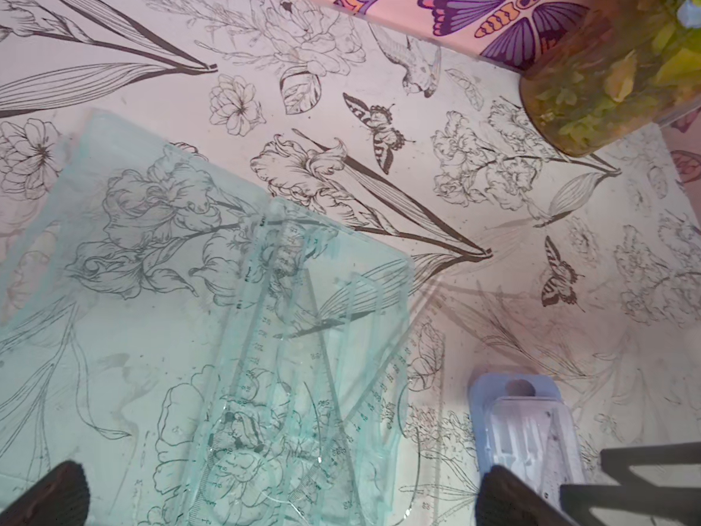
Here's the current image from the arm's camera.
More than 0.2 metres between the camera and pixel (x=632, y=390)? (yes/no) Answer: yes
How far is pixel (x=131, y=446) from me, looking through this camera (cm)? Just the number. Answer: 24.2
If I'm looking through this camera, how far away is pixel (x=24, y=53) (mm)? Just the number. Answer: 285
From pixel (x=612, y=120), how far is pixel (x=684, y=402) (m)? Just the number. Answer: 0.328
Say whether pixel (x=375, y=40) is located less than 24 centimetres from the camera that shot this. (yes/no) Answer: no
